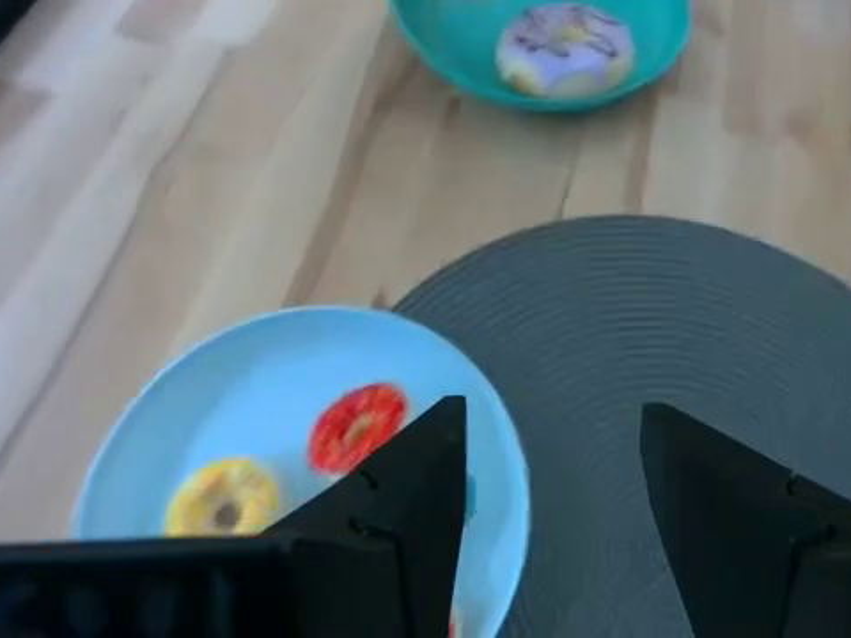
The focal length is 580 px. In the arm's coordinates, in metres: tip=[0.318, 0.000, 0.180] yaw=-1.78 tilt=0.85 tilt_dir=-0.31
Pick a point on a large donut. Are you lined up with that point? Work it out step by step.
Large donut: at (227, 498)
Where the gripper would land if it went straight down: (497, 540)
Offset right in the picture ~ -0.112 m
Offset up in the picture ~ 0.014 m
Picture right, in the arm's axes = (cos(yaw), sin(yaw)) = (cos(-1.78), sin(-1.78)) = (-0.208, -0.978)
Picture up, in the arm's axes = (-sin(yaw), cos(yaw)) = (0.978, -0.208)
Move = offset right * picture right + offset up * picture up = -0.112 * (-0.208, -0.978) + 0.014 * (0.978, -0.208) = (0.037, 0.107) m
New position = tip + move = (0.318, 0.000) + (0.037, 0.107) = (0.355, 0.107) m
Length of the move = sqrt(0.037**2 + 0.107**2) = 0.113 m
Lined up (within 0.02 m)? 0.113 >= 0.02, so no
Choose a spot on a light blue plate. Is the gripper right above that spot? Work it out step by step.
Light blue plate: at (234, 399)
Where the gripper would land if it went straight down: (497, 540)
Offset right in the picture ~ -0.123 m
Offset up in the picture ~ 0.061 m
Picture right, in the arm's axes = (cos(yaw), sin(yaw)) = (cos(-1.78), sin(-1.78)) = (-0.208, -0.978)
Picture up, in the arm's axes = (-sin(yaw), cos(yaw)) = (0.978, -0.208)
Move = offset right * picture right + offset up * picture up = -0.123 * (-0.208, -0.978) + 0.061 * (0.978, -0.208) = (0.085, 0.108) m
New position = tip + move = (0.318, 0.000) + (0.085, 0.108) = (0.403, 0.108) m
Length of the move = sqrt(0.085**2 + 0.108**2) = 0.137 m
Lined up (within 0.02 m)? 0.137 >= 0.02, so no
